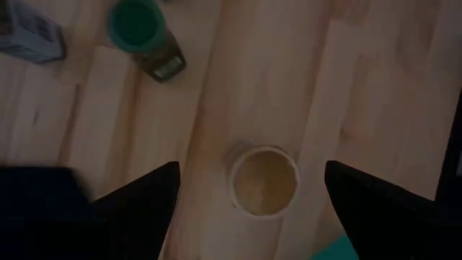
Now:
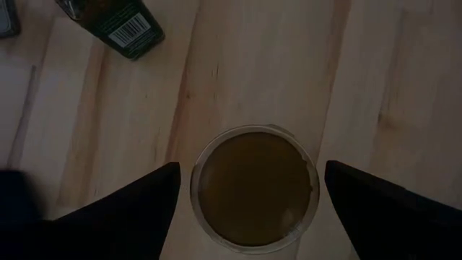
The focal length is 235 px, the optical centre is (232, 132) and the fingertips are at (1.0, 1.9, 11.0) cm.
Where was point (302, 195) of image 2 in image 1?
[289, 187]
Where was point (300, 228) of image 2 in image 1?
[285, 210]
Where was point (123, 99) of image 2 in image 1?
[153, 113]
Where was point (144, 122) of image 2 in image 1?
[170, 131]
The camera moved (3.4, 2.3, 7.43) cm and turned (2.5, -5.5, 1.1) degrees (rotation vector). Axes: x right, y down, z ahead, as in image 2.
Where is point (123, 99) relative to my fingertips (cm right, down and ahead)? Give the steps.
Same point in image 1: (153, 113)
Lens distortion: small
Without the rotation = (153, 113) rotated by (-2.5, 5.5, -1.1) degrees = (177, 125)
Disparity in x = 177 - 123 = 54 px
Pixels from centre = 177 - 232 = -55 px
Depth = (focal length * move right - pixels from centre * move ahead) / disparity = (235 * 3.4 - (-55) * 7.43) / 54 = (799 - (-408.65)) / 54 = 1207.65 / 54 = 22.4 cm
Right of the camera = (x - centre x) * depth / focal length = (123 - 232) * 22.4 / 235 = -10.4 cm
Down from the camera = (y - centre y) * depth / focal length = (99 - 132) * 22.4 / 235 = -3.1 cm
From the fingertips = (right, down, depth) - fingertips = (-10.4, -3.1, 22.4) - (1.0, 1.9, 11.0) = (-11.4, -5.0, 11.4) cm
Between the fingers? no
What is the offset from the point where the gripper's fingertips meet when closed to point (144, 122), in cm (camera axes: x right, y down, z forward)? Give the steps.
Same point in image 1: (170, 131)
Lens distortion: small
Without the rotation = (170, 131) rotated by (-2.5, 5.5, -1.1) degrees = (194, 142)
Disparity in x = 194 - 144 = 50 px
Pixels from centre = 194 - 232 = -38 px
Depth = (focal length * move right - pixels from centre * move ahead) / disparity = (235 * 3.4 - (-38) * 7.43) / 50 = (799 - (-282.34)) / 50 = 1081.34 / 50 = 21.6 cm
Right of the camera = (x - centre x) * depth / focal length = (144 - 232) * 21.6 / 235 = -8.1 cm
Down from the camera = (y - centre y) * depth / focal length = (122 - 132) * 21.6 / 235 = -0.9 cm
From the fingertips = (right, down, depth) - fingertips = (-8.1, -0.9, 21.6) - (1.0, 1.9, 11.0) = (-9.1, -2.8, 10.6) cm
Between the fingers? no
